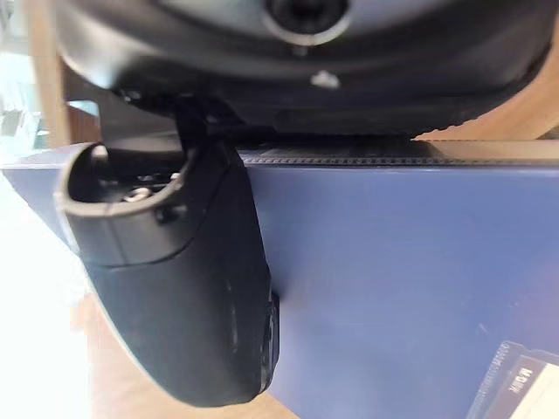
What is the distance between the camera and the spot at pixel [186, 224]? 5.6 cm
What's the camera depth reading for the spot at pixel [251, 316]? 8.2 cm
What's the distance from my viewpoint to the spot at pixel [401, 252]? 7.2 cm
How long would a straight line from the spot at pixel [401, 252] to the spot at pixel [372, 271] be? 1.2 cm
Check whether the distance from the camera to the spot at pixel [372, 271] is below 4 cm. no
